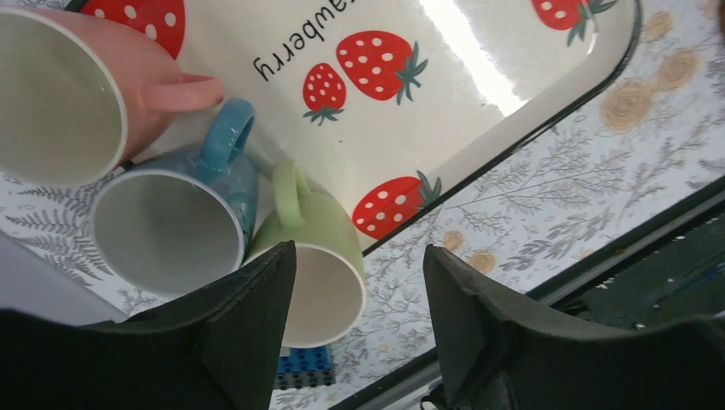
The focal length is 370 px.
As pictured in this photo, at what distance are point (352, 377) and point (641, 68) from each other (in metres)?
0.395

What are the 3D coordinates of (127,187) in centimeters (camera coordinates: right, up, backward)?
(-13.0, 1.2, -20.1)

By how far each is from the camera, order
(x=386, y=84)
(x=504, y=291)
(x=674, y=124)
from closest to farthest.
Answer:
(x=504, y=291) → (x=386, y=84) → (x=674, y=124)

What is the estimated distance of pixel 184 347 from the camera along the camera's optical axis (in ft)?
0.187

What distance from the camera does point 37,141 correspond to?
200 millimetres

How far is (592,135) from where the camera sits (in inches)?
11.72

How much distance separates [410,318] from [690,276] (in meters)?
0.282

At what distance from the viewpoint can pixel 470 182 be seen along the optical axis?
0.292 metres

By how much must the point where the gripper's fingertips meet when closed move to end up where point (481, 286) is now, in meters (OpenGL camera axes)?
(0.033, -0.002, 0.052)

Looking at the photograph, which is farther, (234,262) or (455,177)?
(455,177)

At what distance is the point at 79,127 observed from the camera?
0.227 m

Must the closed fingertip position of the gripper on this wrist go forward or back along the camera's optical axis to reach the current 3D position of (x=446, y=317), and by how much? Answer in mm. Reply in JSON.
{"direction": "back", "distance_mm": 34}

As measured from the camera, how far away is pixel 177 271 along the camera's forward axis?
226 mm

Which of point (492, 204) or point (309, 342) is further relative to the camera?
point (492, 204)

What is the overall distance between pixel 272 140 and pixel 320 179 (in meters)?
0.049

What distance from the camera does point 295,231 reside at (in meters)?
0.216

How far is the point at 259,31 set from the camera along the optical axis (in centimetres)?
25.2

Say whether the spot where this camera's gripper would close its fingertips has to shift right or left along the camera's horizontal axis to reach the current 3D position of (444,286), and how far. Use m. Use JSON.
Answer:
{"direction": "right", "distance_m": 0.028}

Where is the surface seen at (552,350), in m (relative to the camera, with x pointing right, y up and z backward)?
(0.028, -0.021, -0.054)

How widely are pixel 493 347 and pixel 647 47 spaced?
306 mm

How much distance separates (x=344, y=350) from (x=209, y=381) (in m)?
0.346

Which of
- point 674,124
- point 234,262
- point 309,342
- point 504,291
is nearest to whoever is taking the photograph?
point 504,291

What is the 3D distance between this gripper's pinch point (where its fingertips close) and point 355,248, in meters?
0.095

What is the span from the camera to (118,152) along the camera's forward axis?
17.9 cm

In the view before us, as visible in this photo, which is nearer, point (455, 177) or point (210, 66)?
point (210, 66)

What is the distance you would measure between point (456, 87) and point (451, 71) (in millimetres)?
12

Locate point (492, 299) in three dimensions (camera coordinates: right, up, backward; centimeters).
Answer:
(3.1, -2.2, -8.8)
